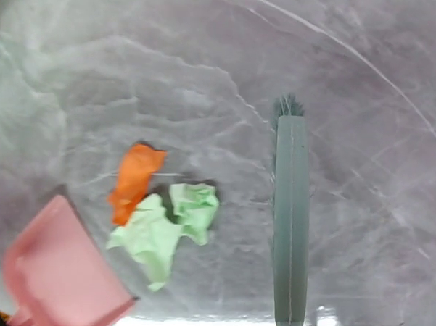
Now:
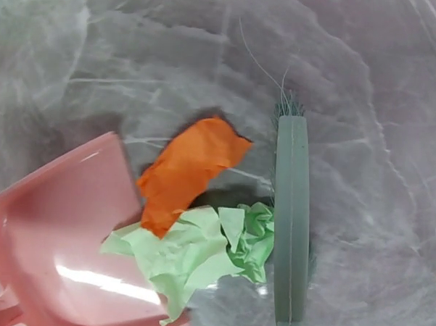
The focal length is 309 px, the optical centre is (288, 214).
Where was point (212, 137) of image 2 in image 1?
[143, 158]
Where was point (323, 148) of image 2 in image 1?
[214, 139]
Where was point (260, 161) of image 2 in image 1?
[174, 163]
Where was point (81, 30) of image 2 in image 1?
[62, 123]
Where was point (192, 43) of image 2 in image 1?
[119, 108]
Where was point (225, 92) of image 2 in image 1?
[143, 129]
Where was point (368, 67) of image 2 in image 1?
[228, 71]
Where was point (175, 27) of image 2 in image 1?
[108, 104]
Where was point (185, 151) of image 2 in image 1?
[130, 172]
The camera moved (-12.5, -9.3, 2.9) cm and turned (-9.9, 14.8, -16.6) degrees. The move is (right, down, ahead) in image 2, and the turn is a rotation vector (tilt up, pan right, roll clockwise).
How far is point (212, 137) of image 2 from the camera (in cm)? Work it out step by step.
Match in image 1: (143, 158)
Lens distortion: too large to triangulate
Depth ~ 17.6 cm
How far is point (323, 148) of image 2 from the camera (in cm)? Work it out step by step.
Match in image 1: (214, 139)
Lens distortion: small
Without the rotation = (214, 139) rotated by (9.9, -14.8, 16.6) degrees = (153, 35)
Parallax in x = 153 - 323 = -170 px
Pixels from centre = 153 - 288 = -135 px
Depth = (focal length * move right - pixels from centre * move ahead) / parallax = (309 * (-12.5) - (-135) * 2.9) / (-170) = (-3862.5 - (-391.5)) / (-170) = -3471 / (-170) = 20.4 cm
